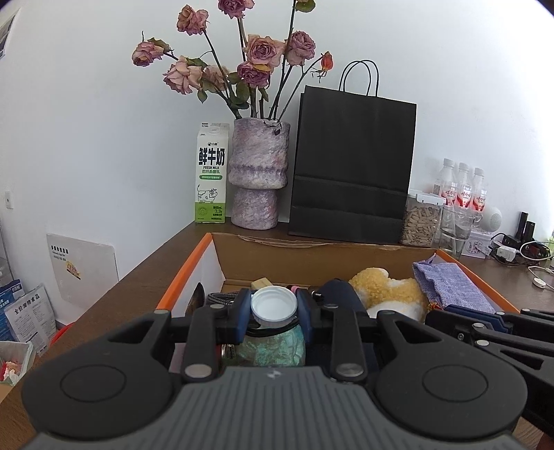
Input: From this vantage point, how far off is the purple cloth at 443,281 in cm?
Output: 22.2 cm.
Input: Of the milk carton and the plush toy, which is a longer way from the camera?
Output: The milk carton.
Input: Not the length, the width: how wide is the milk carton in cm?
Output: 7.0 cm.
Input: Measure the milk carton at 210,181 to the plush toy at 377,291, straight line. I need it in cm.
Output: 43.6 cm.
